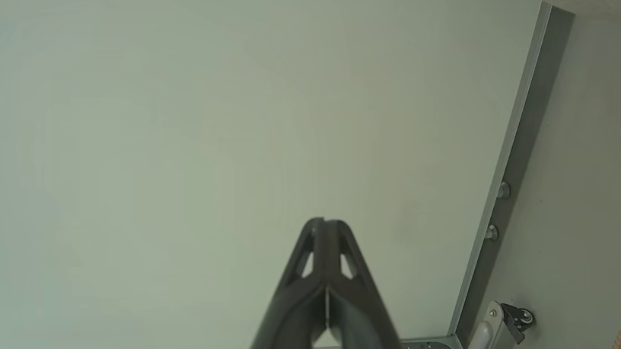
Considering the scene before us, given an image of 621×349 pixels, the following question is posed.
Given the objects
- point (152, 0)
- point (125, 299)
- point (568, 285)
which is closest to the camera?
point (152, 0)

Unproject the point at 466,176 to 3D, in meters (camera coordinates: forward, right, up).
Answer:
(0.714, 0.299, -0.005)

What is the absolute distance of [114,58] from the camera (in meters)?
0.57

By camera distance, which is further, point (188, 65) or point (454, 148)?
point (454, 148)

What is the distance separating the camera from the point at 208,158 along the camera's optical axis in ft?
2.15

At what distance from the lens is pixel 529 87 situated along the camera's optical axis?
644mm

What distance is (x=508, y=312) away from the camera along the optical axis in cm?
70.0

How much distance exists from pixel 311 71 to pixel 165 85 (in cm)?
23.3

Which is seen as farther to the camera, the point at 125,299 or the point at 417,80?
the point at 125,299

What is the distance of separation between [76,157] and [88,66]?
0.16 metres

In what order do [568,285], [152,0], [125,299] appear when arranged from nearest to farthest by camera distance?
[152,0] → [568,285] → [125,299]

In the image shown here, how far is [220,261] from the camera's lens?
75.2cm

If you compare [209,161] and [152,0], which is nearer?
[152,0]

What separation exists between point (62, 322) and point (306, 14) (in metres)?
0.81

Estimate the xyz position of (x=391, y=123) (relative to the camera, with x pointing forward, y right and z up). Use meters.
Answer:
(0.657, 0.142, 0.088)

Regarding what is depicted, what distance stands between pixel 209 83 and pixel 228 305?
1.566ft

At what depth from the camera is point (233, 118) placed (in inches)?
24.90

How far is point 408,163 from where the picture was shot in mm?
692

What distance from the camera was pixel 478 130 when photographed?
673 millimetres

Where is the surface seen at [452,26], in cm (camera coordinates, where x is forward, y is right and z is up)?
(59.3, 22.2, 23.2)

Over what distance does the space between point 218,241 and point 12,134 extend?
0.38 meters

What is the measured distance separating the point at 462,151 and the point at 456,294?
0.37 metres

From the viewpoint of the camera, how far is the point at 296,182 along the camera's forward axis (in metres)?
0.69
